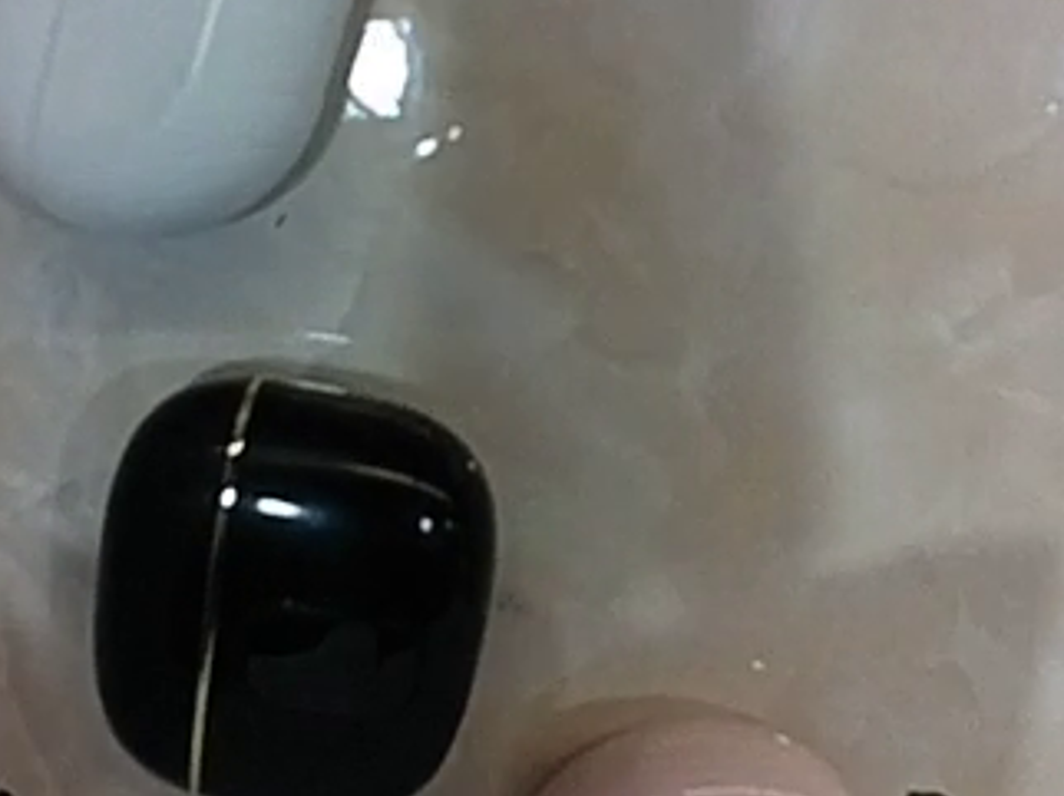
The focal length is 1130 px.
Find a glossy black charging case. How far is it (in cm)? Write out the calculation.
Location: (299, 523)
Opposite edges: (101, 556), (480, 632)
Span in pixels = √((480 - 101)² + (632 - 556)²) = 387 px
Actual span ≈ 4.3 cm
Distance from the camera = focal length × actual span / span in pixels = 1130 × 4.3 / 387 = 12.6 cm
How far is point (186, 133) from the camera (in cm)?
11.0
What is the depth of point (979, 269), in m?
0.130
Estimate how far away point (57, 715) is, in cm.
14.5
